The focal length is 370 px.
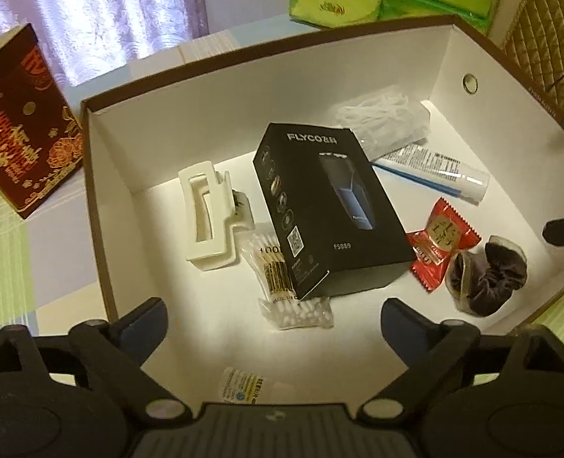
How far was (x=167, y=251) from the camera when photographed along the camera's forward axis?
29.9cm

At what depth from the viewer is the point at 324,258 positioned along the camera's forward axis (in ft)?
0.732

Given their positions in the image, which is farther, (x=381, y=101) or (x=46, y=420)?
(x=381, y=101)

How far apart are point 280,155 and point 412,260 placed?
121 millimetres

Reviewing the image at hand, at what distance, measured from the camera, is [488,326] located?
0.266 metres

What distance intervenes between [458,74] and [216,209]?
27.5 cm

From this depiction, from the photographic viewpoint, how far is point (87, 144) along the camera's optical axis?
21.4cm

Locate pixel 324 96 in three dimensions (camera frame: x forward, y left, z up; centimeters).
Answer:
(32.2, -3.9, 12.0)

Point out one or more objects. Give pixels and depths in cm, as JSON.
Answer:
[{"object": "matte black carton", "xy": [327, 207], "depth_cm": 24.7}, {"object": "white-lined cardboard box", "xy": [451, 58], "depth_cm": 32.5}]

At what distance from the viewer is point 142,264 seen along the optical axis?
26.3 cm

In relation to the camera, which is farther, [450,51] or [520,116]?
[450,51]

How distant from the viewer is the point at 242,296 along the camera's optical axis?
0.921 feet

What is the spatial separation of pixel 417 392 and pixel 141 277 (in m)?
0.212

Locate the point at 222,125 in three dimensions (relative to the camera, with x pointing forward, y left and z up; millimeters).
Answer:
(305, 50, 87)

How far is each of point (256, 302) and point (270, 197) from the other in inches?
3.16

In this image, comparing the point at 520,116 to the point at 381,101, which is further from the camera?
the point at 381,101

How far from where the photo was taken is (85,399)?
5.8cm

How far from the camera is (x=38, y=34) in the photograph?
3.062ft
